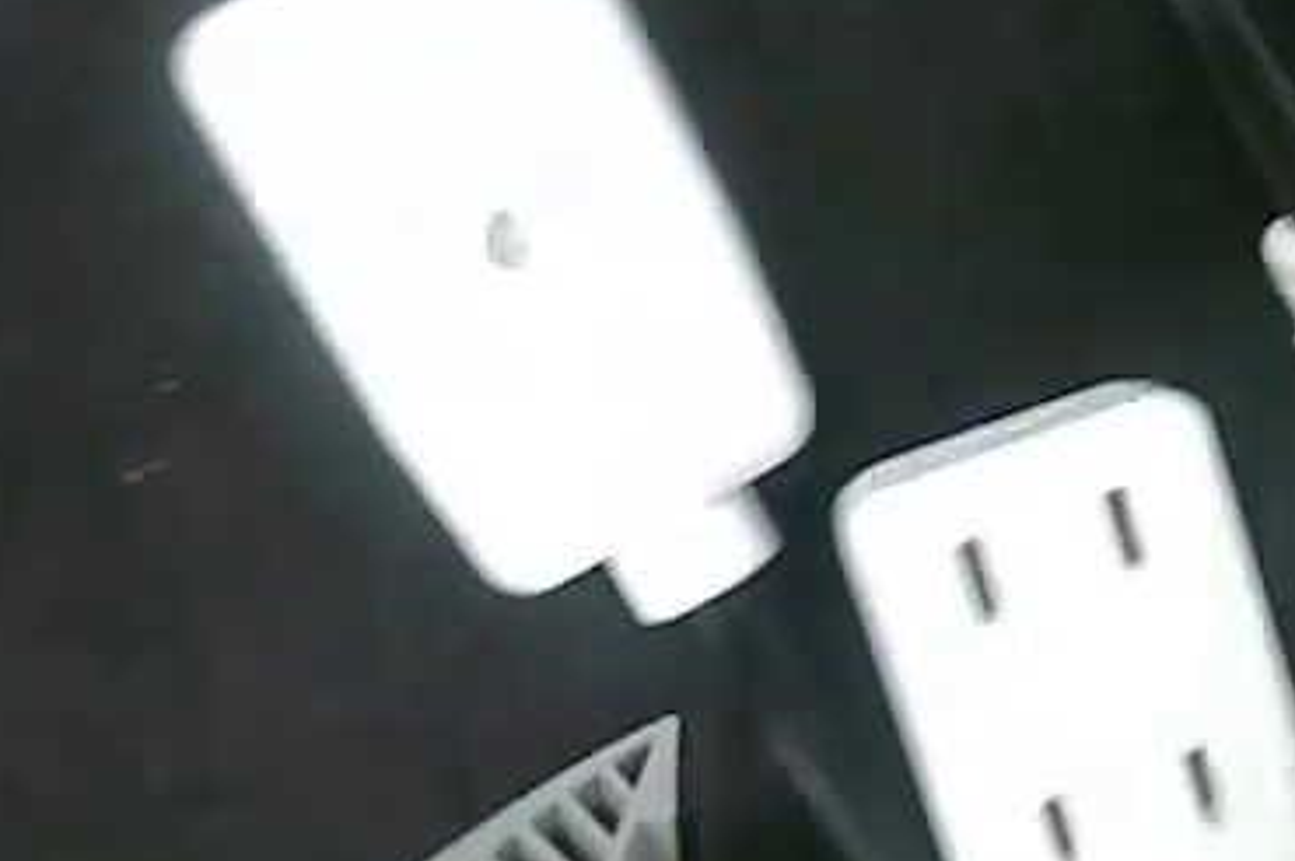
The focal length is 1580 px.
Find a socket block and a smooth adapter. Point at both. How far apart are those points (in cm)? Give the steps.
Socket block: at (1097, 719), depth ≈ 11.4 cm
Smooth adapter: at (484, 229), depth ≈ 10.8 cm
Offset across the image ≈ 5.5 cm
Depth offset = 11.4 − 10.8 = 0.6 cm
Total distance = √(offset across the image² + depth offset²) = √(5.5² + 0.6²) = 5.5 cm
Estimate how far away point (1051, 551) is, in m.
0.111
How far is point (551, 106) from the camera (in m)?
0.106
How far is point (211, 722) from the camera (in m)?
0.128
